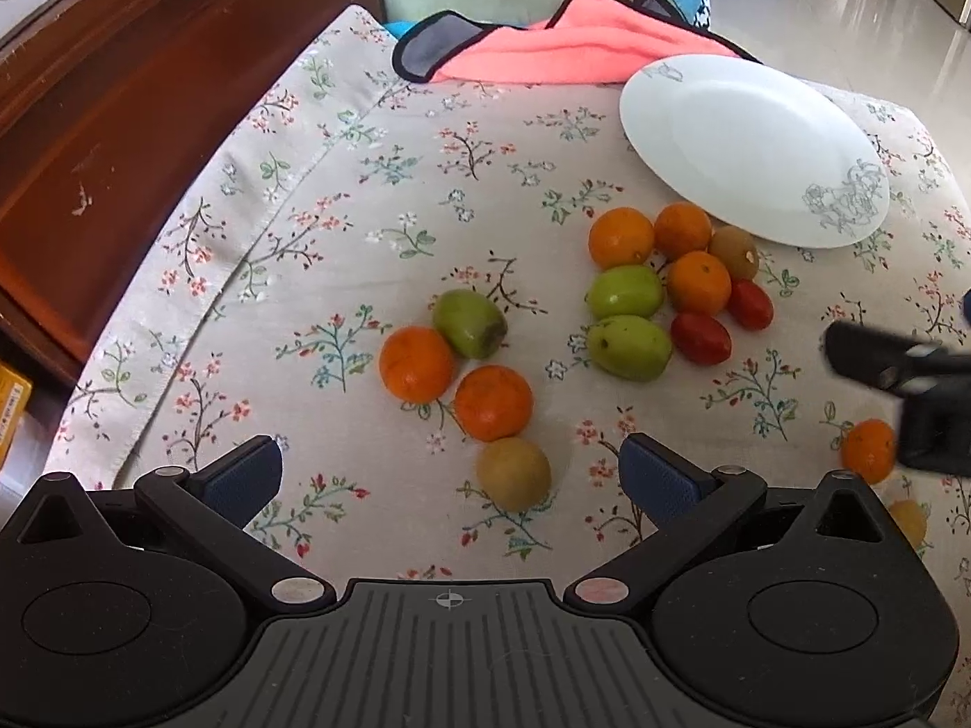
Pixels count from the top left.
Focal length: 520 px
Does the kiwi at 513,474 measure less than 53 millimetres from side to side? yes
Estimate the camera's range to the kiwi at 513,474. 7.3 inches
